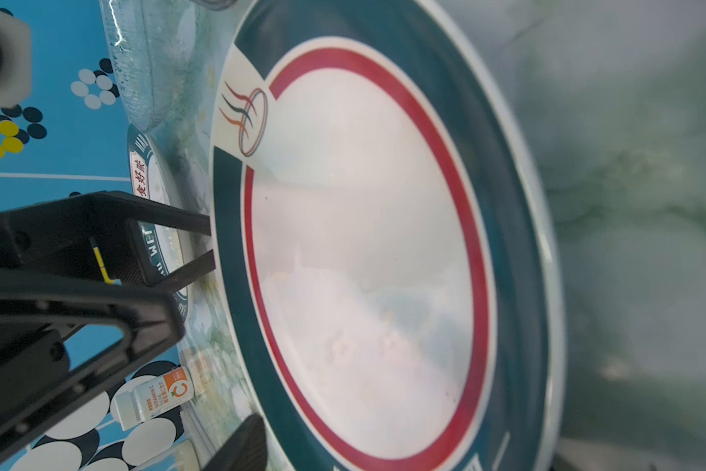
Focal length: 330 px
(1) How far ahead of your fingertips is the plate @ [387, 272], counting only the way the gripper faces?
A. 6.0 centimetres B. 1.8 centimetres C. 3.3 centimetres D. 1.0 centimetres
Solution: C
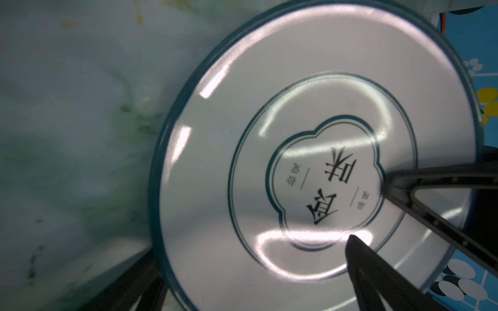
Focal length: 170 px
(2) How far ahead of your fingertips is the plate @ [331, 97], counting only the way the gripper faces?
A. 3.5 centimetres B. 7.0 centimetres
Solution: A
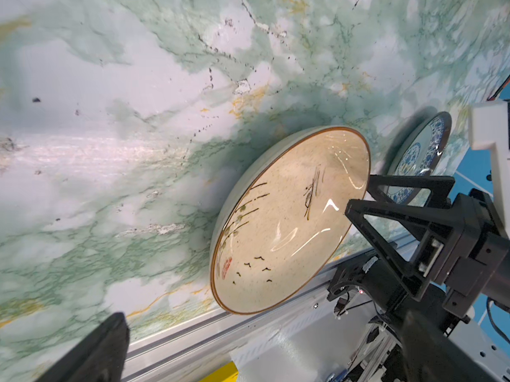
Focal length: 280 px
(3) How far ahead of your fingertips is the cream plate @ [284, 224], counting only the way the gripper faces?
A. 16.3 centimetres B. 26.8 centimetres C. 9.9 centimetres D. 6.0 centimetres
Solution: A
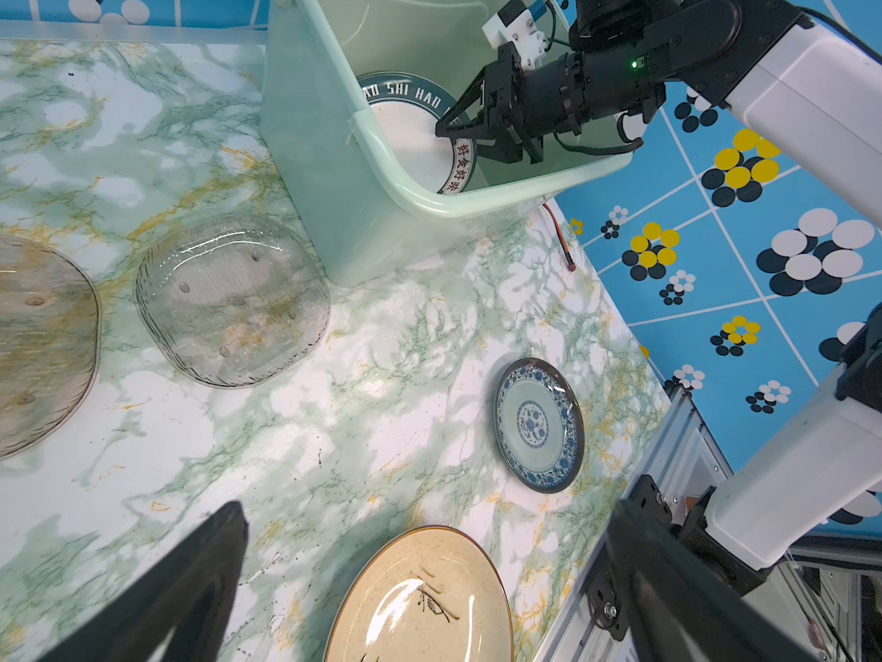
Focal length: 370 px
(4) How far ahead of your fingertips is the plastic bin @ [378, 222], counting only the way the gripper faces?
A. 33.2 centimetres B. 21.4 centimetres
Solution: B
